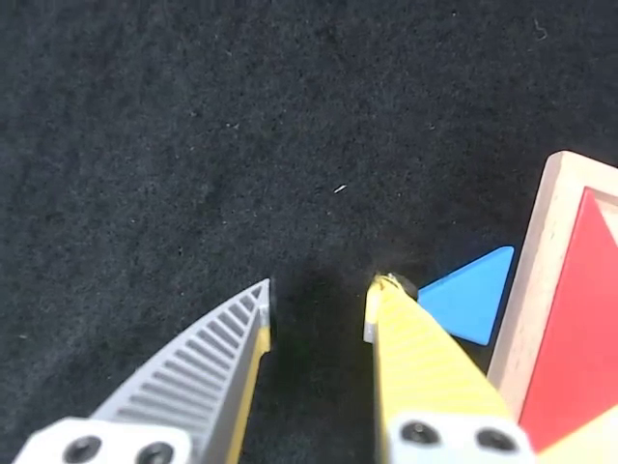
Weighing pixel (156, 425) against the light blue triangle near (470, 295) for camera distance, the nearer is pixel (156, 425).
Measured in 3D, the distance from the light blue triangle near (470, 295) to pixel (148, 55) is 0.130 m.
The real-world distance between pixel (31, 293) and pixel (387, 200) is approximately 0.117 m.
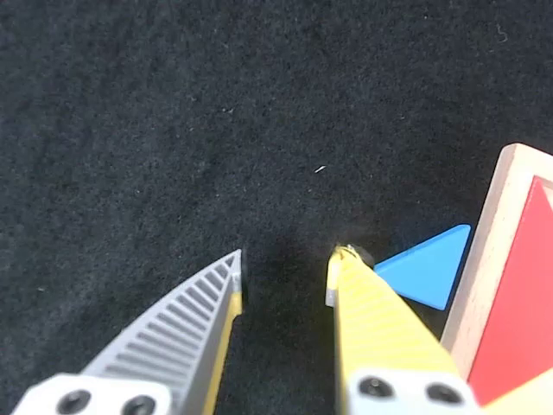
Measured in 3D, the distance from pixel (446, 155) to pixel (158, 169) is 0.110 m.
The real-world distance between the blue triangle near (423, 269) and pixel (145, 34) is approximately 0.134 m.
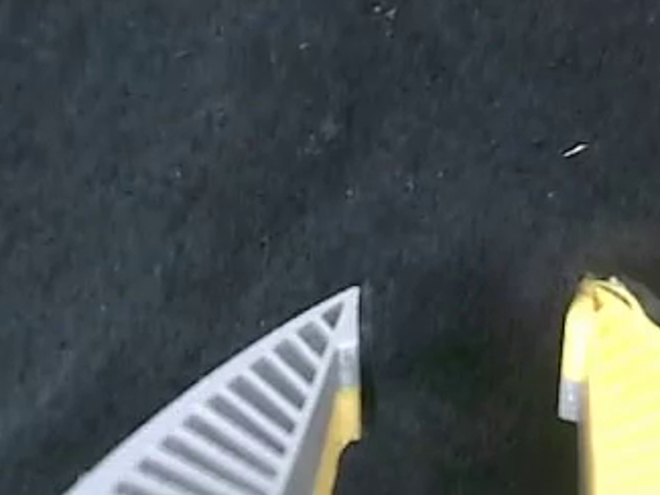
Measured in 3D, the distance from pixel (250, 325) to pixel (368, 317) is 0.019 m.
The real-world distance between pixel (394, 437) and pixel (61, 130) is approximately 0.075 m.
